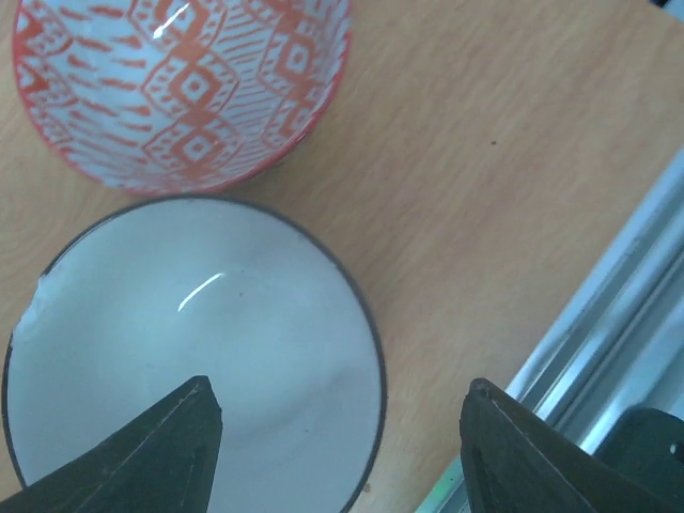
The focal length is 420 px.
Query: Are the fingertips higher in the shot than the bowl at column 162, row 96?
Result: No.
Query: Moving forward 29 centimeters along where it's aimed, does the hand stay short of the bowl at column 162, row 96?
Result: no
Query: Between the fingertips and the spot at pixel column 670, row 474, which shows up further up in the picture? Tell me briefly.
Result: The fingertips are further up in the picture.
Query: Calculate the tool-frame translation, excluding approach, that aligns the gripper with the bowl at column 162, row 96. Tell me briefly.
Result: You'd go 8.0 centimeters left and 5.4 centimeters up.
